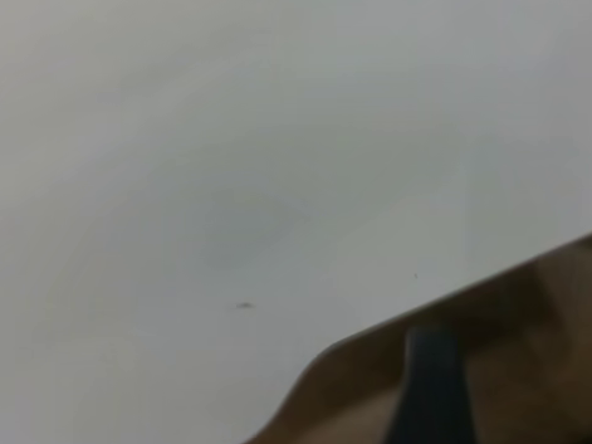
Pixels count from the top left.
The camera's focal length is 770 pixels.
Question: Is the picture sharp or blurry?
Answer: It is rather blurry, with soft detail throughout.

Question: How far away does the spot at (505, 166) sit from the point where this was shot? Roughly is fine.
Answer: around 36 cm

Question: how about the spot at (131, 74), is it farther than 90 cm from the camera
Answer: no

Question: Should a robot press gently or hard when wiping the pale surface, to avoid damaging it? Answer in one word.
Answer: Gently

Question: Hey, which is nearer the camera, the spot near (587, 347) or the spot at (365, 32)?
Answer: the spot at (365, 32)

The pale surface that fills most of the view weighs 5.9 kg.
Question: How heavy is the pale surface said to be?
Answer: 5.9 kg

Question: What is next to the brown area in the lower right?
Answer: A large pale, whitish-grey surface is next to it.

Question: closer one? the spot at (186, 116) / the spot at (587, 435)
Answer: the spot at (186, 116)

